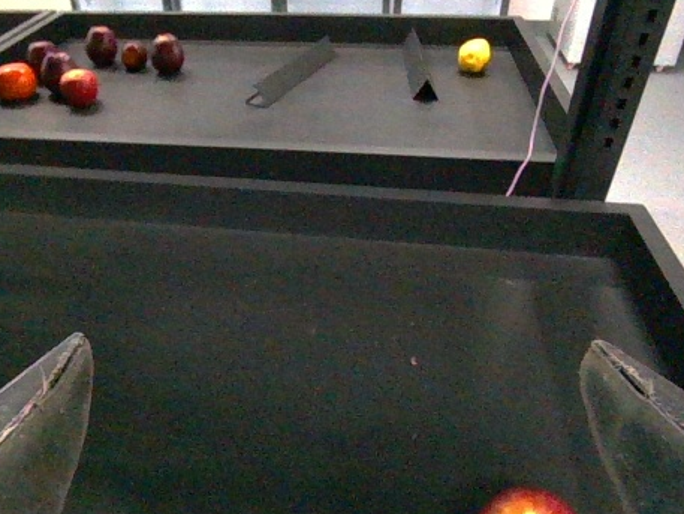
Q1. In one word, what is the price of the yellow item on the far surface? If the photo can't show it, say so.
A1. Unknown

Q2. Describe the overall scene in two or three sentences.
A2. Two dark, raised-edge display surfaces sit one behind the other, with a black post on the right. The far one holds a group of red, orange and dark purplish fruit-like items on the left, a yellow one on the right and two dark angled dividers. The nearer surface is mostly empty, with part of a round red item at the bottom edge and gripper fingers on both sides.

Q3. What depth does the camera see pixel (310, 297) at? Report lengths in cm. Number only.
A3. 73.5

Q4. If you stretched a string from pixel (460, 38) straight to pixel (515, 36), how long would it be? Report lengths in cm. Number only.
A4. 13.6

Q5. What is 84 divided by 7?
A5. It is 12

Q6. What's the z-distance of pixel (337, 192) from the camera? Report lengths in cm. Number only.
A6. 81.2

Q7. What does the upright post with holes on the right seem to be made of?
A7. It seems to be made of metal with a black finish.

